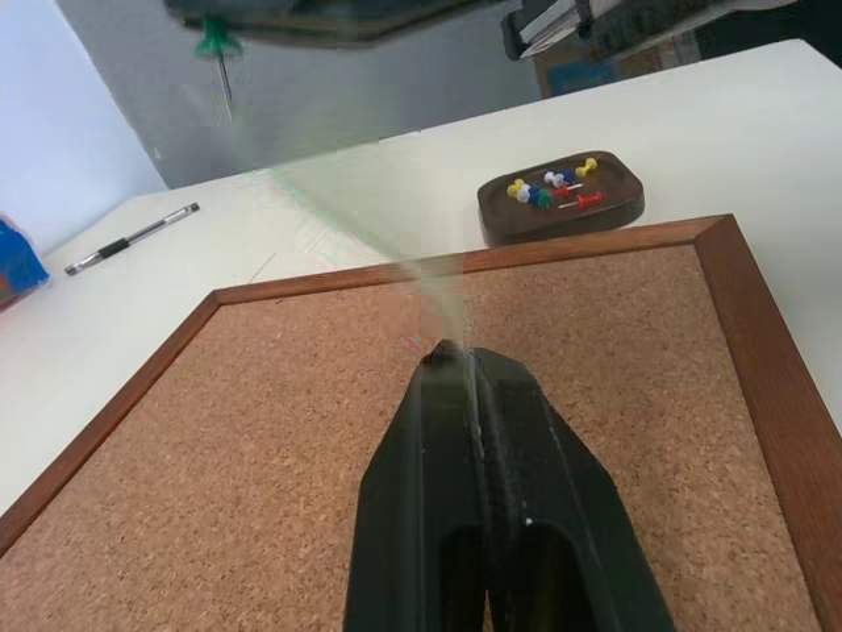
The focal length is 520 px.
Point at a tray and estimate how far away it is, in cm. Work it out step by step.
Location: (617, 210)
Edges: (479, 208), (642, 184)
Apparent size = sqrt((642 - 479)^2 + (208 - 184)^2) = 165 px
True size ≈ 9.2 cm
Distance = focal length * true size / apparent size = 520 * 9.2 / 165 = 29.0 cm
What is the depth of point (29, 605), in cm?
17.0
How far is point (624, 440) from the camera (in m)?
0.15
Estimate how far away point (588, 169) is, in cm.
31.6
